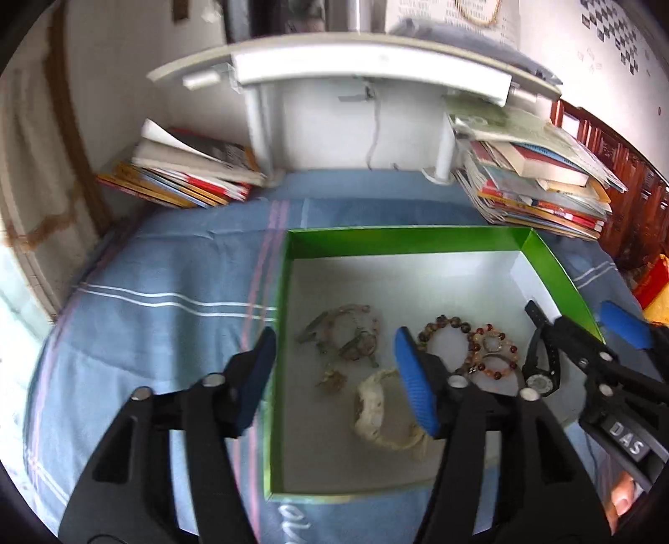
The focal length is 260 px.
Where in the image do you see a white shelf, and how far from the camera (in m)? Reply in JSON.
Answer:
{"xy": [356, 62], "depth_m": 0.156}

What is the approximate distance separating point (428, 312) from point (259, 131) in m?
0.38

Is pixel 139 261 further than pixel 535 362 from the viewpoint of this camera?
Yes

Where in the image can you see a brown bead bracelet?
[443,330]

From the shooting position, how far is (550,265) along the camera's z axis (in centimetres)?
20.2

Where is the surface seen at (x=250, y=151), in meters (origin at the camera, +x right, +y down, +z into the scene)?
(-0.164, -0.225, 0.453)

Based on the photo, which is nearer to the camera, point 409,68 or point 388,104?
point 409,68

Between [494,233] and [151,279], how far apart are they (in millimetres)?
418

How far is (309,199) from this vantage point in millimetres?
373

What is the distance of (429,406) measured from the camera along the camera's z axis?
69 mm

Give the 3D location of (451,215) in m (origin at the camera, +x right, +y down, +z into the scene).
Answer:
(0.179, -0.076, 0.359)

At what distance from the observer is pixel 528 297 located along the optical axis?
24.1 cm

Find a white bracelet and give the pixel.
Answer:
(376,414)

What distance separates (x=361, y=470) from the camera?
144mm

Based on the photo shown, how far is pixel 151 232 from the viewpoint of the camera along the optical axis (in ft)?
1.17

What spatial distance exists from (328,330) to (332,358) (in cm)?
2.8

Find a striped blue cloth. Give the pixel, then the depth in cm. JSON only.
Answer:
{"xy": [159, 293], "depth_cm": 26.4}

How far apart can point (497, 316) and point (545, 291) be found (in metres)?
0.07

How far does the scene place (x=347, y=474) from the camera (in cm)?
14.2

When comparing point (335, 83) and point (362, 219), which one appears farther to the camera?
point (335, 83)

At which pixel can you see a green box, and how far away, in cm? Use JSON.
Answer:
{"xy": [410, 238], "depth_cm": 23.5}

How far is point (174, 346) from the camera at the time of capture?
0.21 metres
